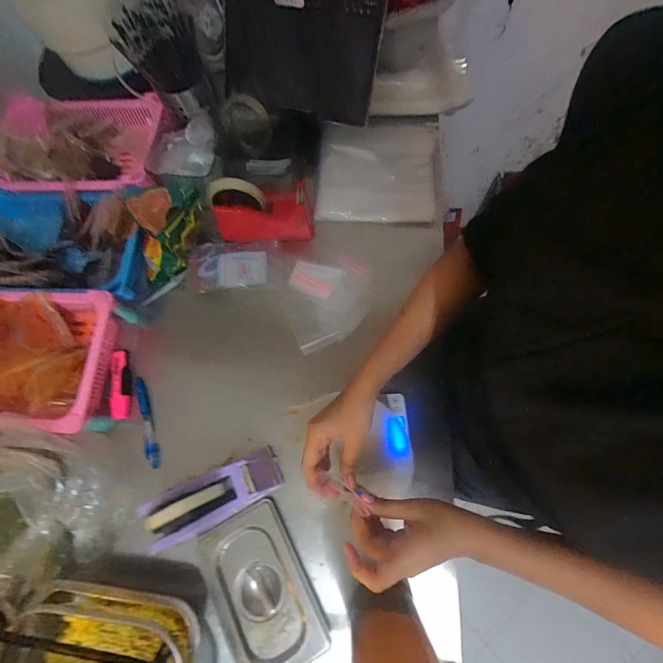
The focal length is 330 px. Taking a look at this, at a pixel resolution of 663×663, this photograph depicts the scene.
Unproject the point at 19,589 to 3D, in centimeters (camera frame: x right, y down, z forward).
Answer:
(-35.0, 29.0, 37.2)

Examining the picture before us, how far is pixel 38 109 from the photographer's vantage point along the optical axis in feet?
2.20

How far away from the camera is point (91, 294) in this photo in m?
0.48

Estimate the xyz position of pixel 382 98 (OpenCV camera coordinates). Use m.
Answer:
(0.085, -0.388, 0.552)

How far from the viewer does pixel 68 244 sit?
0.56 m

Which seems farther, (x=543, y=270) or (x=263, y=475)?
(x=263, y=475)

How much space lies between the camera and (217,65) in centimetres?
55.7

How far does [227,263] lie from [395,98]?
40.1cm

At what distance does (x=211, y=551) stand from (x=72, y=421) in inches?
9.68

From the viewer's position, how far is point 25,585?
0.38 m

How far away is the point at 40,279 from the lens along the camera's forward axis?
510 mm

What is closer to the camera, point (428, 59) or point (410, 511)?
point (410, 511)

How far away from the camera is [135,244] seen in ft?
1.66

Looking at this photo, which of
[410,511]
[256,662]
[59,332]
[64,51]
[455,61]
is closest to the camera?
[410,511]

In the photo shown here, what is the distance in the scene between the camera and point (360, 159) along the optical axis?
568mm

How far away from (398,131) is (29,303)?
662 millimetres

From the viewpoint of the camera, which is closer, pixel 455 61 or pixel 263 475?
pixel 263 475

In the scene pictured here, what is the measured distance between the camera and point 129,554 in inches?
17.94

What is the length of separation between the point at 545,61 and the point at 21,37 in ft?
3.70

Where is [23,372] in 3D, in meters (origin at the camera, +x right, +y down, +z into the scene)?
(-0.414, 0.055, 0.446)

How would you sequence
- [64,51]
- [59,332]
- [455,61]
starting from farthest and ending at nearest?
[64,51], [455,61], [59,332]

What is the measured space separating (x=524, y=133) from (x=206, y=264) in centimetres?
88.4

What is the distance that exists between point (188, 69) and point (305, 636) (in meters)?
0.90
